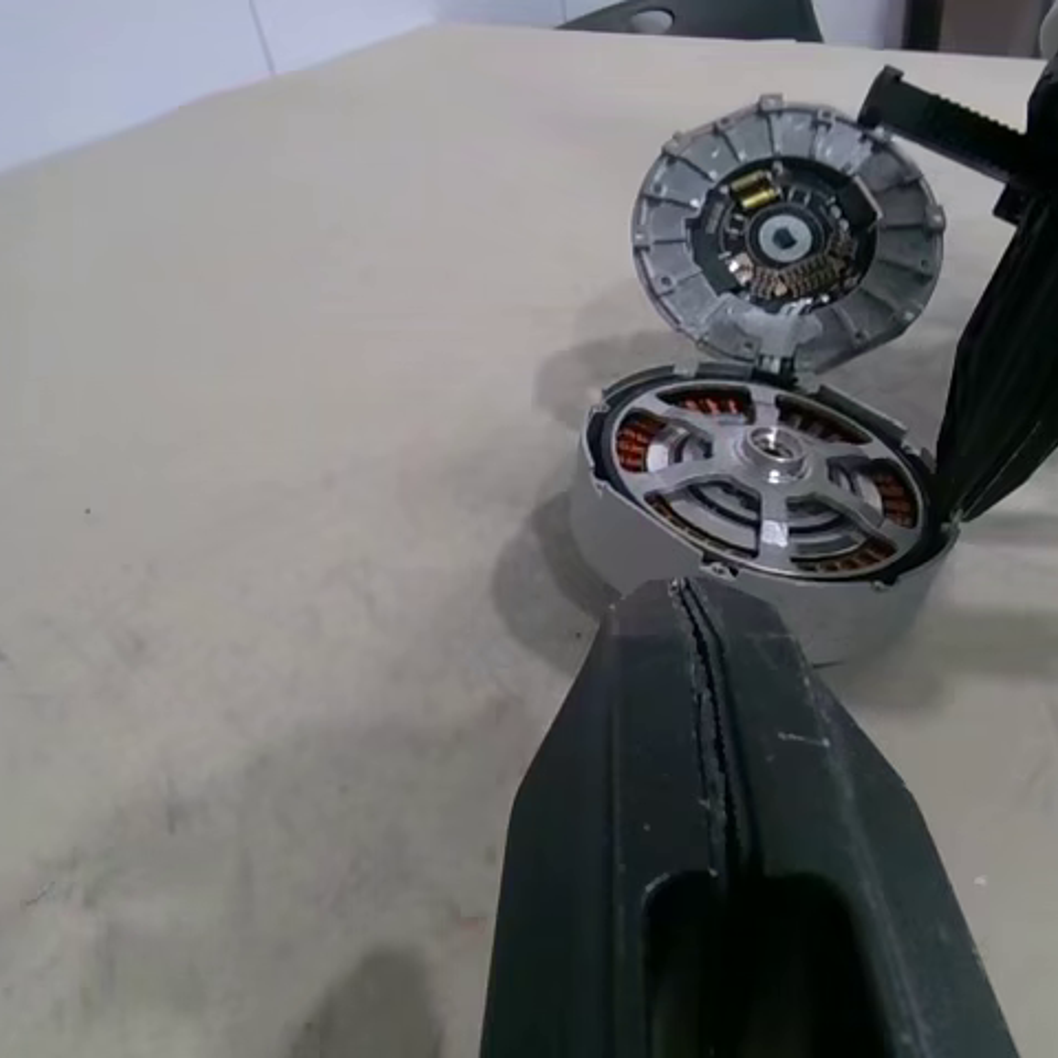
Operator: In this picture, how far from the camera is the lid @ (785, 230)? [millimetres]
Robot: About 230 millimetres.
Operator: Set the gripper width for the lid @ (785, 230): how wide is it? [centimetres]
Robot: Looks like 8 centimetres.
